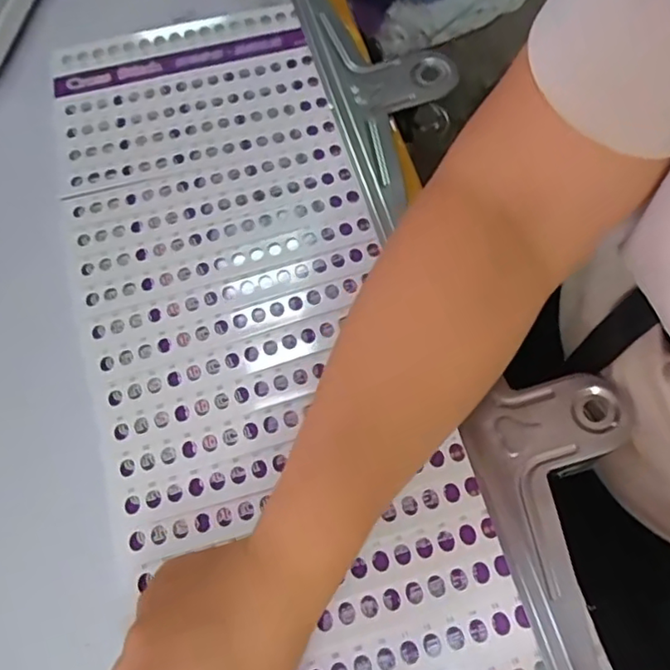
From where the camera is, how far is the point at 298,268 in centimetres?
44.2

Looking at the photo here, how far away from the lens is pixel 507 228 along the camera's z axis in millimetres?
285

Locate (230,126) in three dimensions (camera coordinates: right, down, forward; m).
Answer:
(-0.082, -0.164, 0.506)

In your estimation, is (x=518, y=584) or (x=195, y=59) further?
(x=195, y=59)

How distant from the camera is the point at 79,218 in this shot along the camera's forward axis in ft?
1.58

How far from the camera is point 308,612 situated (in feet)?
0.94

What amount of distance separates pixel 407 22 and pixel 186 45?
3.128 feet

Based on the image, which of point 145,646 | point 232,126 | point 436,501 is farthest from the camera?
point 232,126

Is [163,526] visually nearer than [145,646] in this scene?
No

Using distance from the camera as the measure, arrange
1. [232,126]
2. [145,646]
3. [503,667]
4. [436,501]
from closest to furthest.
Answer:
1. [145,646]
2. [503,667]
3. [436,501]
4. [232,126]

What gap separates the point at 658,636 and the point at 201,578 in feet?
1.14

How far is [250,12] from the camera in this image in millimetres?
555

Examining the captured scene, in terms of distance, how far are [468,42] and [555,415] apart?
1198mm

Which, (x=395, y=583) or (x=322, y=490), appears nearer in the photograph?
(x=322, y=490)

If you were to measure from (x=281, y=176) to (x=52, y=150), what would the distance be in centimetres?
19.1

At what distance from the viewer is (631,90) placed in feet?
0.78

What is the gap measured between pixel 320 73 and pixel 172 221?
17.8 cm

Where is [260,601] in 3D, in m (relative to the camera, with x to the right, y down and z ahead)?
(-0.036, 0.129, 0.284)

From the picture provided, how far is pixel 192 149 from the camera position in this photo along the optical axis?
1.628ft

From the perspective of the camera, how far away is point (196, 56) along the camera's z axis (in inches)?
21.41

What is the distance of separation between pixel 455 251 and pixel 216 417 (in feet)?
0.65

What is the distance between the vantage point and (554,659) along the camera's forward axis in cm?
31.1

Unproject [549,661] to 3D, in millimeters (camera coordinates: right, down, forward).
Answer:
(118, 179, 312)
